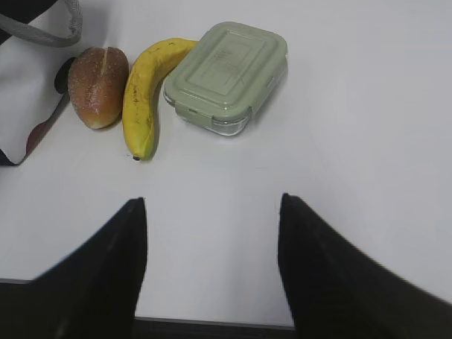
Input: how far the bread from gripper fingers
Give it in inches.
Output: around 13.0 inches
